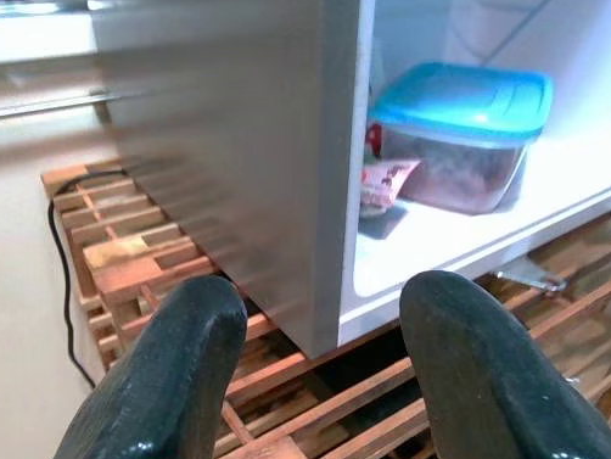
### How far do you reckon the surface at 321,331 is from the surface at 359,20 in cm? Tell me briefly.
Roughly 17.0cm.

### What depth would a depth sensor at the camera report for the surface at 438,437 in cm? Tell me briefly.
Somewhere near 9.0cm.

### In three-dimensional space, how far apart are the surface at 513,302 and the surface at 438,437 in cm? Tell me briefly.
Roughly 31.9cm in a straight line.

### Relative to the surface at 267,373, how far back does the surface at 601,246 sit in cm? Tell me briefly.
Approximately 15.9cm.

